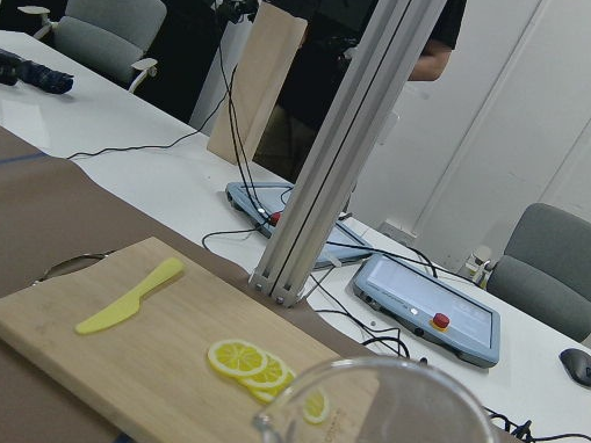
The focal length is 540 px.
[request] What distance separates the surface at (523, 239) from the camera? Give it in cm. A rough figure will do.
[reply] 207
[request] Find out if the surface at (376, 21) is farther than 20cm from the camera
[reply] Yes
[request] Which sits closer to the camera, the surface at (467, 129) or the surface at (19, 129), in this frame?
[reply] surface at (19, 129)
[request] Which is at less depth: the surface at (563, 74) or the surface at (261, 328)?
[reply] surface at (261, 328)
